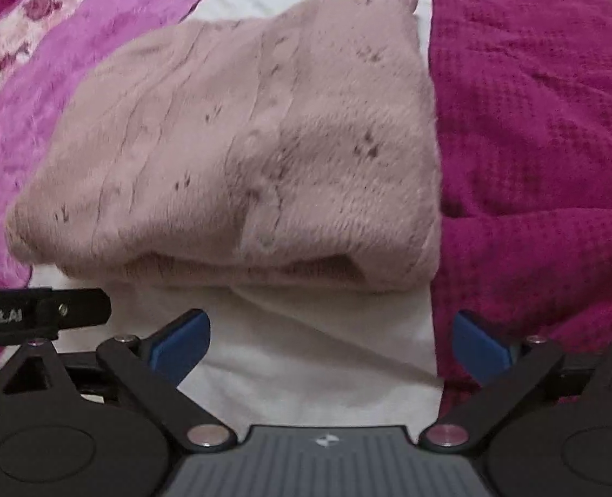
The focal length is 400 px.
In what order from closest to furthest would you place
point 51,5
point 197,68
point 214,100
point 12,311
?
point 12,311 → point 214,100 → point 197,68 → point 51,5

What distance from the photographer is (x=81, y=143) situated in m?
0.195

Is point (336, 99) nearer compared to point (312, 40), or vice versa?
point (336, 99)

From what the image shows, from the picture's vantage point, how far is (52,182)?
18.0cm

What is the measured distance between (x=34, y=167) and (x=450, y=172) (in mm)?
351

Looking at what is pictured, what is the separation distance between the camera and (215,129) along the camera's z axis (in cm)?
17.6

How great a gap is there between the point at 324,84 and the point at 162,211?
84 mm

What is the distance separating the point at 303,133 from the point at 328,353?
0.098m

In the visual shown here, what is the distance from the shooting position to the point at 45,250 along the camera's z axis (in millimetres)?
176

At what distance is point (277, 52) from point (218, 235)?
0.322 feet

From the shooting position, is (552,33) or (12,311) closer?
(12,311)

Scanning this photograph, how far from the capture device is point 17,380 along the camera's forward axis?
66 millimetres

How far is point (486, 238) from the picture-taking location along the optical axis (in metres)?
0.165

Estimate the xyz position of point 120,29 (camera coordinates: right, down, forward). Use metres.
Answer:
(-0.265, -0.298, 0.460)

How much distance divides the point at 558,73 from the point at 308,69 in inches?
7.12

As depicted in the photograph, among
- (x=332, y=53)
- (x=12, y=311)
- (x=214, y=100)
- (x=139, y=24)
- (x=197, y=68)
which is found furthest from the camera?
(x=139, y=24)

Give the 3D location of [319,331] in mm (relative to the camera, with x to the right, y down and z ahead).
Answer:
(6, 39, 185)

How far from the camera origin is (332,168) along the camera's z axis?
5.46 inches

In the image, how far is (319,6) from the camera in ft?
0.606

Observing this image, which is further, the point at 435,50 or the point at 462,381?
the point at 435,50

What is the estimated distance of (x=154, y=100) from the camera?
0.707ft

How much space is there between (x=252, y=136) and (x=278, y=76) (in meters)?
0.043

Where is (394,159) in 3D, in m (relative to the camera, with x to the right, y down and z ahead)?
(0.032, -0.032, 0.139)
